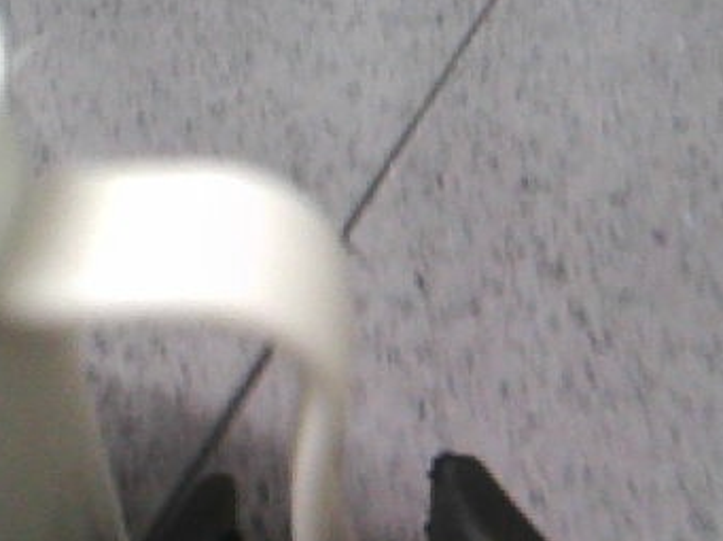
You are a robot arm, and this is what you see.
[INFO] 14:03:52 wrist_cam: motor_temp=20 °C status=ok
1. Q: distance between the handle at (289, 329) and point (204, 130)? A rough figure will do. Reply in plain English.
A straight line from the handle at (289, 329) to point (204, 130) would be 0.17 meters long.
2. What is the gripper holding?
It doesn't clearly hold anything yet, but its dark tips are on either side of a pale, curved handle-like part.
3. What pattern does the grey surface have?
It is covered in small dark speckles, with a thin dark line running diagonally across it.
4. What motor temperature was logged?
20 °C
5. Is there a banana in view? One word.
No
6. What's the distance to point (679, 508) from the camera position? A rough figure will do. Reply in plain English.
The estimated depth of point (679, 508) from the camera is 0.15 meters.
